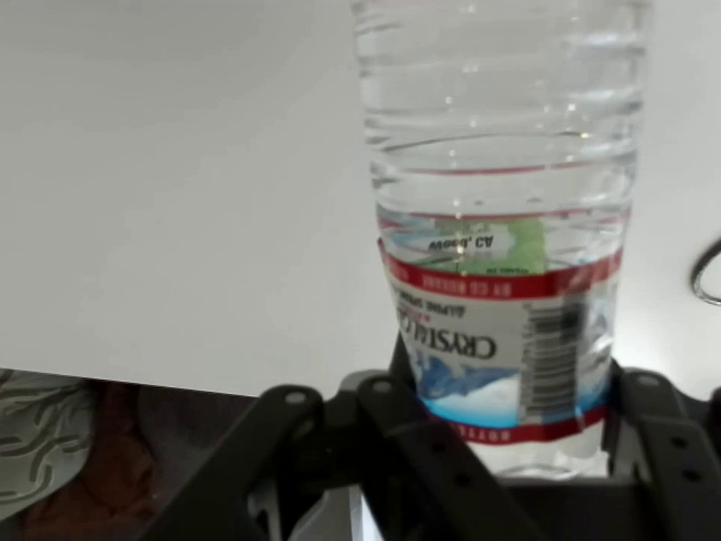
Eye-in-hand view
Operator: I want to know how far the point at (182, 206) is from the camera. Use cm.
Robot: 31.5 cm.
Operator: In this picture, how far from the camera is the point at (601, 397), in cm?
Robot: 10.1 cm.
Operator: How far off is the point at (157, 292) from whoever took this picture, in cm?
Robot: 38.8 cm.
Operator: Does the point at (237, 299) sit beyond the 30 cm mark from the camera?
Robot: Yes.
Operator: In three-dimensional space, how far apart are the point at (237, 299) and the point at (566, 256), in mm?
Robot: 323 mm.
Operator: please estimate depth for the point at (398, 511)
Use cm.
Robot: 9.5 cm.
